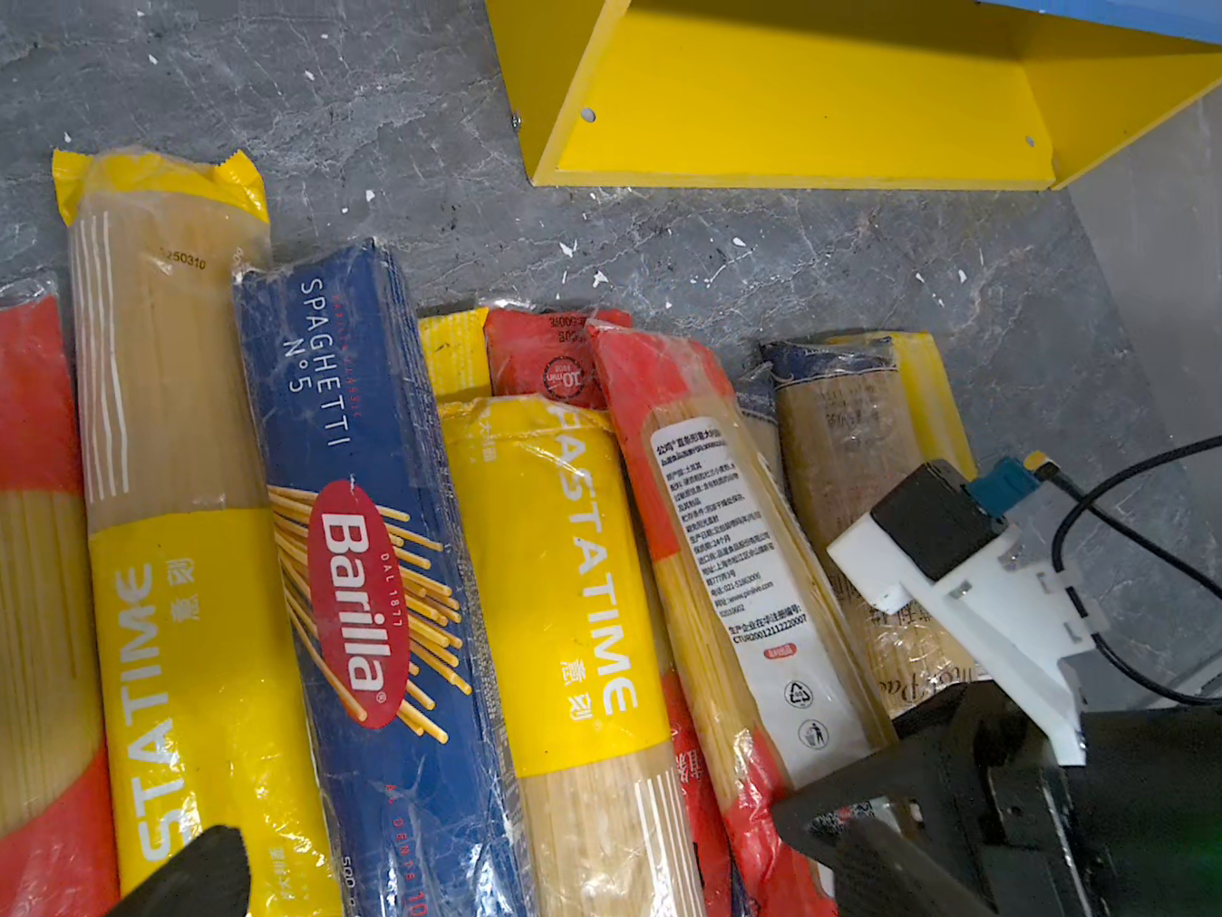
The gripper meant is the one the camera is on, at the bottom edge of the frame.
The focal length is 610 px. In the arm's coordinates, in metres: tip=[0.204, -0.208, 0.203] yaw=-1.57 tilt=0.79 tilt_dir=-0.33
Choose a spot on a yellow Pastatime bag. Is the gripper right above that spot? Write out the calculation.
Yellow Pastatime bag: pixel (561, 582)
Where the gripper would land: (427, 777)
Gap right in the image ≈ 0.054 m
Gap up in the image ≈ 0.067 m
Image right, in the arm's axes = (cos(yaw), sin(yaw)) = (cos(-1.57), sin(-1.57)) = (0.001, -1.000)
Image up, in the arm's axes = (-sin(yaw), cos(yaw)) = (1.000, 0.001)
Move = gap right · image right + gap up · image up = 0.054 · (0.001, -1.000) + 0.067 · (1.000, 0.001) = (0.067, -0.054) m
New position = tip + move = (0.204, -0.208) + (0.067, -0.054) = (0.271, -0.262) m
Distance to move = √(0.067² + (-0.054)²) = 0.086 m
Lined up (within 0.02 m)? 0.086 ≥ 0.02, so no
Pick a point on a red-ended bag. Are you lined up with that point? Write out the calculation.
Red-ended bag: pixel (729, 564)
Where the gripper would land: (427, 777)
Gap right in the image ≈ 0.124 m
Gap up in the image ≈ 0.075 m
Image right, in the arm's axes = (cos(yaw), sin(yaw)) = (cos(-1.57), sin(-1.57)) = (0.001, -1.000)
Image up, in the arm's axes = (-sin(yaw), cos(yaw)) = (1.000, 0.001)
Move = gap right · image right + gap up · image up = 0.124 · (0.001, -1.000) + 0.075 · (1.000, 0.001) = (0.075, -0.124) m
New position = tip + move = (0.204, -0.208) + (0.075, -0.124) = (0.279, -0.332) m
Distance to move = √(0.075² + (-0.124)²) = 0.145 m
Lined up (within 0.02 m)? 0.145 ≥ 0.02, so no
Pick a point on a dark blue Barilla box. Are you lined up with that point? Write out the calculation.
Dark blue Barilla box: pixel (371, 605)
Where the gripper would land: (427, 777)
Gap right in the image ≈ -0.022 m
Gap up in the image ≈ 0.054 m
Image right, in the arm's axes = (cos(yaw), sin(yaw)) = (cos(-1.57), sin(-1.57)) = (0.001, -1.000)
Image up, in the arm's axes = (-sin(yaw), cos(yaw)) = (1.000, 0.001)
Move = gap right · image right + gap up · image up = -0.022 · (0.001, -1.000) + 0.054 · (1.000, 0.001) = (0.054, 0.022) m
New position = tip + move = (0.204, -0.208) + (0.054, 0.022) = (0.258, -0.186) m
Distance to move = √(0.054² + 0.022²) = 0.058 m
Lined up (within 0.02 m)? 0.058 ≥ 0.02, so no
